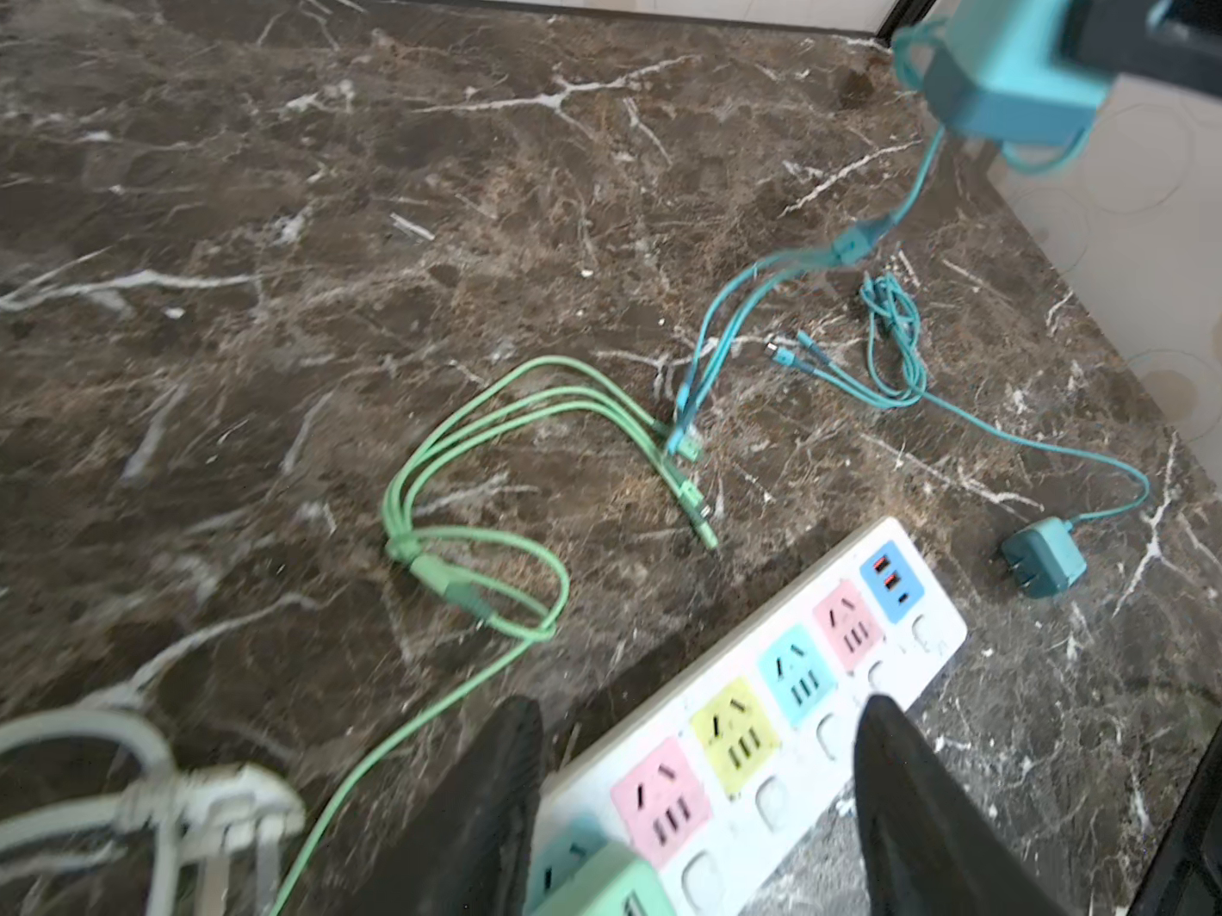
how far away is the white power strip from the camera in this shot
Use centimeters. about 24.7 centimetres
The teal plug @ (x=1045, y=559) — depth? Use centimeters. about 39.3 centimetres
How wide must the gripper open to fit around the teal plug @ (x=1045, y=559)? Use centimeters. about 4.8 centimetres
